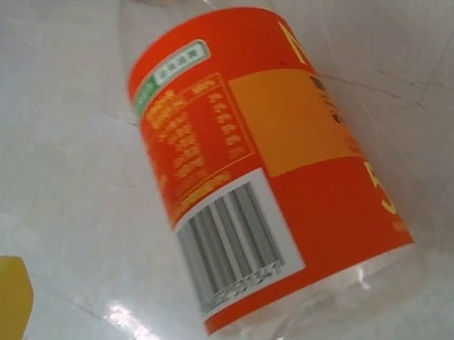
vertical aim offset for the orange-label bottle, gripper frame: 1 cm up
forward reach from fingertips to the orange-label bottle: 1 cm
